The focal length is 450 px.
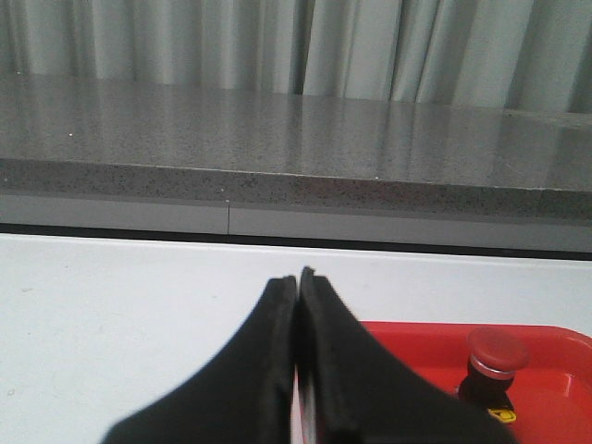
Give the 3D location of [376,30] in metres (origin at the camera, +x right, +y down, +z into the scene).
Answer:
(0.186, -0.402, 1.070)

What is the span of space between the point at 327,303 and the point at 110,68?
44.39 inches

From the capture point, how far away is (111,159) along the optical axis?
1.785ft

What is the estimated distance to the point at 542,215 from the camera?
1.852 ft

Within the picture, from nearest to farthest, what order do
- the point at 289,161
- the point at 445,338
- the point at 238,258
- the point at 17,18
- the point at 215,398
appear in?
the point at 215,398
the point at 445,338
the point at 238,258
the point at 289,161
the point at 17,18

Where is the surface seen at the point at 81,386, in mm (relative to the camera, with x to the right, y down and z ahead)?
(-163, 140, 347)

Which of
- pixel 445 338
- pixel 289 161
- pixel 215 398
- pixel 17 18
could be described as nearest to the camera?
pixel 215 398

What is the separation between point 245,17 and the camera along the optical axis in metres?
1.05

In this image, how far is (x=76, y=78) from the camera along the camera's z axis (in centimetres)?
109.3

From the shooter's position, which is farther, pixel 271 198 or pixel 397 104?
pixel 397 104

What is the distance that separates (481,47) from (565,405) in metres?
0.99

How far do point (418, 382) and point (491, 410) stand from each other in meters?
0.28

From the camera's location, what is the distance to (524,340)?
0.39 metres

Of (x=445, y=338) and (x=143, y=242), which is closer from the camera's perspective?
(x=445, y=338)

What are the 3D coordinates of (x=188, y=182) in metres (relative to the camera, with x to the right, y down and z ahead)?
(-0.130, -0.022, 0.541)

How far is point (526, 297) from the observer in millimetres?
509

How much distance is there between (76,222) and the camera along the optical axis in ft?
1.87

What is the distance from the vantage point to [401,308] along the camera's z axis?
472 millimetres

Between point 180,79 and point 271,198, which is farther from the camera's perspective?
point 180,79

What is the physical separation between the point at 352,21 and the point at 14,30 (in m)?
0.79

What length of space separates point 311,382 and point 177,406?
3.0 centimetres

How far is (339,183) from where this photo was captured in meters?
0.55

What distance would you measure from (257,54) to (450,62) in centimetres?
48.7
